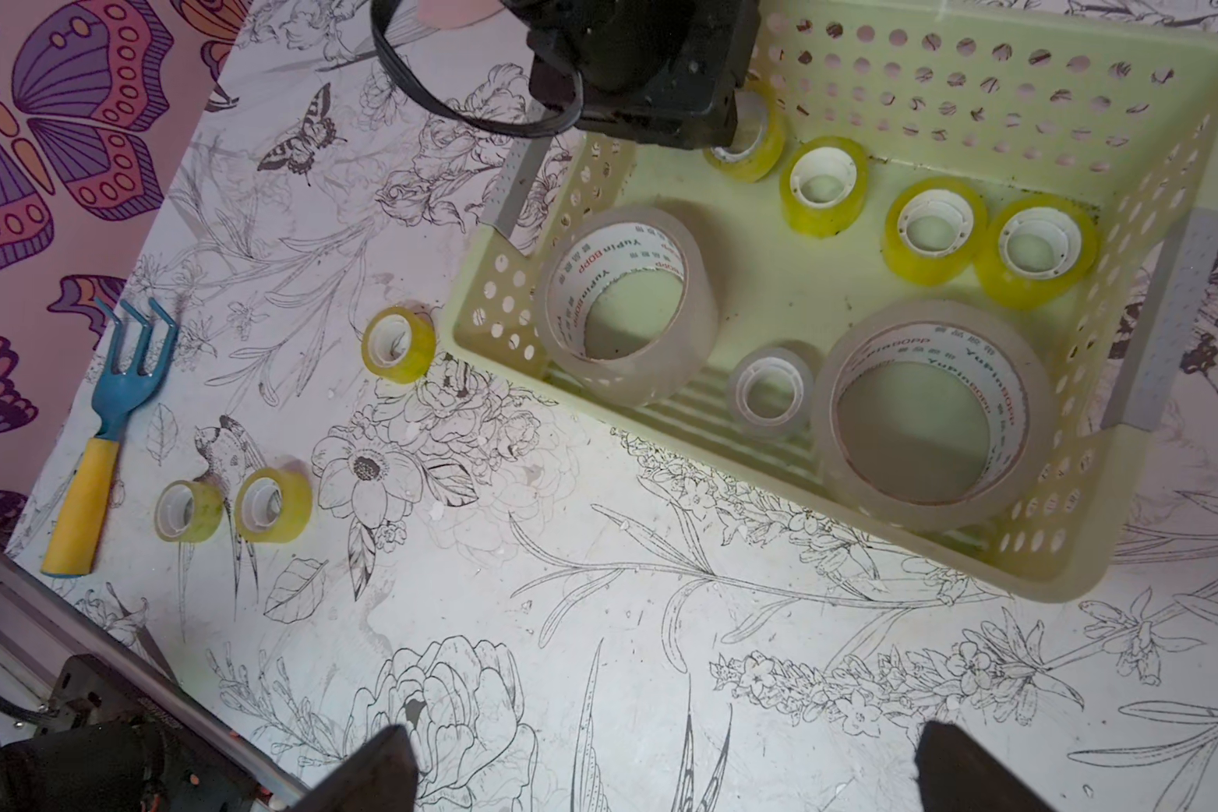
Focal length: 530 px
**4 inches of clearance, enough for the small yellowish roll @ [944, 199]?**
Yes

